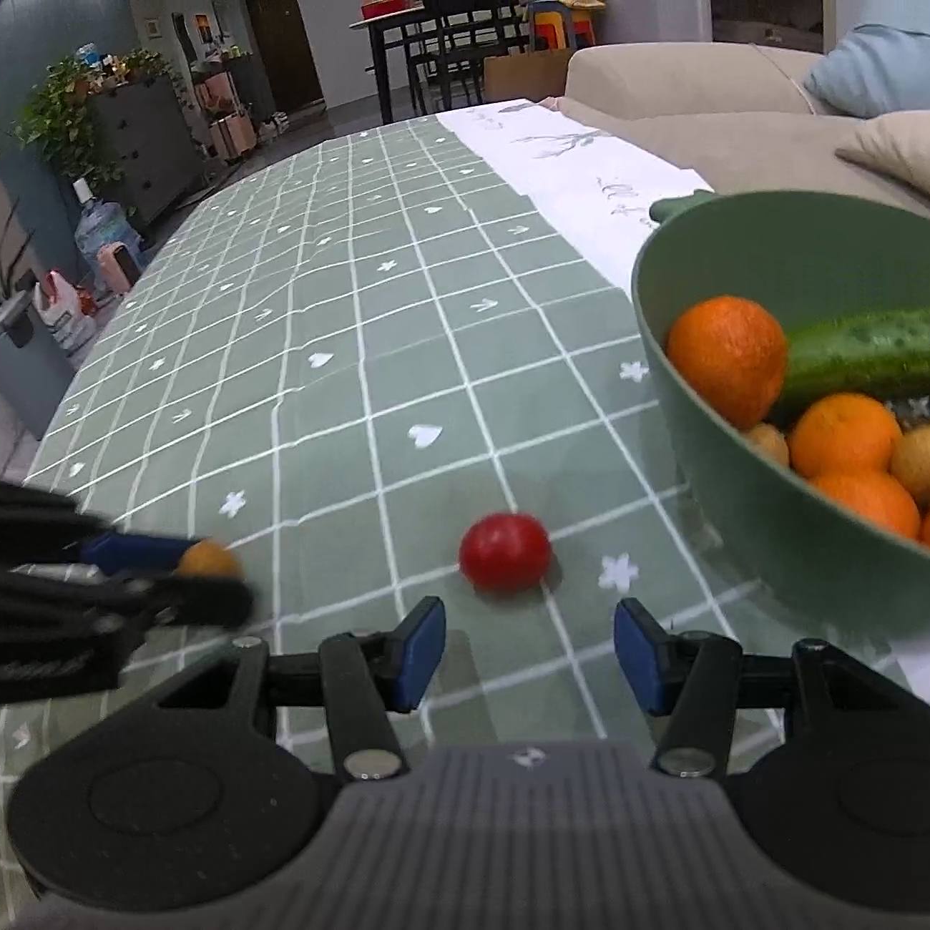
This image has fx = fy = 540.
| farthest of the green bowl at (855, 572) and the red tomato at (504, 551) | The red tomato |
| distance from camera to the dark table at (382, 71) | 227.8 cm |
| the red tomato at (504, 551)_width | 3.0 cm |
